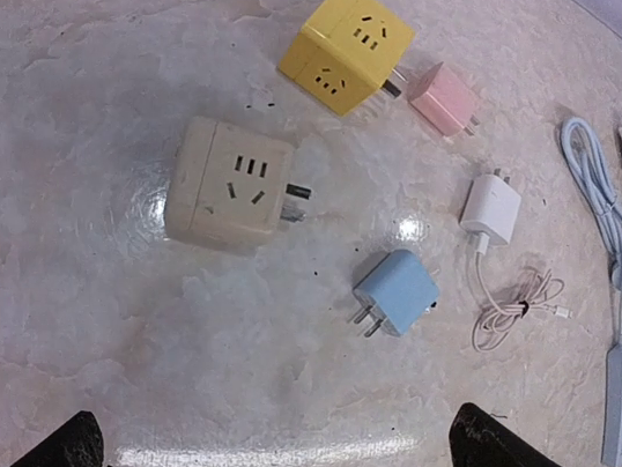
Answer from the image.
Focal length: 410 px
(1) Please determine whether the yellow cube adapter at (345, 52) exceeds 30 cm in straight-line distance from the gripper's fingertips.
Solution: No
(2) If the camera stays put, does the pink adapter at (439, 96) need to go right or left to end up horizontally centred?
Solution: Left
(3) is the beige cube adapter at (229, 186) too far away for the fingertips if they can only reach 8.9 cm?
Solution: Yes
(4) In the image, should the beige cube adapter at (229, 186) move up or down to reach the pink adapter at (439, 96)?
Solution: Up
(5) After a forward step of 50 cm, would the gripper's fingertips sit beyond the pink adapter at (439, 96)?
Solution: Yes
